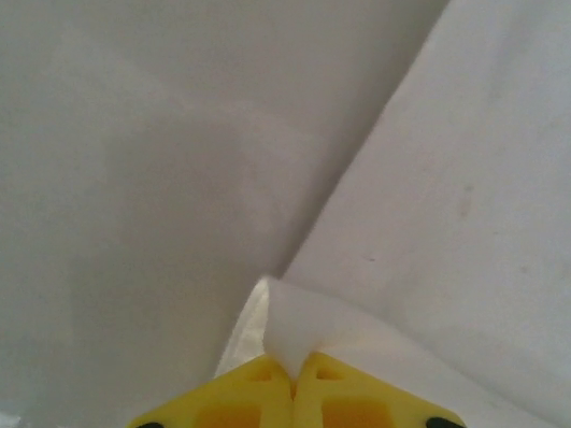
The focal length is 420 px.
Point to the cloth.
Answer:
(482,176)

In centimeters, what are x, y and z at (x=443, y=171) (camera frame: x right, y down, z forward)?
(4.4, -1.2, 11.7)

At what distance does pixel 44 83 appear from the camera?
0.091m

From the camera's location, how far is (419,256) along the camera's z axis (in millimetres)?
118

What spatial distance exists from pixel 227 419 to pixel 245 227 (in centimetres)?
4.6

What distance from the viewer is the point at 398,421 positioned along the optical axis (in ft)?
0.208

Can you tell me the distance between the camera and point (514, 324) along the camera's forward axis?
13.0 centimetres

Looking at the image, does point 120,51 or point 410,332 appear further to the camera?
point 410,332

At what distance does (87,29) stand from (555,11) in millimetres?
124

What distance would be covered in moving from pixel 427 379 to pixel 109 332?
9.0 centimetres

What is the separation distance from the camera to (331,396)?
0.234ft

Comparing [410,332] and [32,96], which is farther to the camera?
[410,332]

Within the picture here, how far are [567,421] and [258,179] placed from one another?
5.25 inches

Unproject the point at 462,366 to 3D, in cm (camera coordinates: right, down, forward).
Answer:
(5.4, 4.6, 12.7)

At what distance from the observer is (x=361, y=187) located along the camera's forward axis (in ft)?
0.366

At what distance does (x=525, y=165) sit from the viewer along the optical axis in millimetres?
123

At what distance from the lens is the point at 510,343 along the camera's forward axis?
0.130m
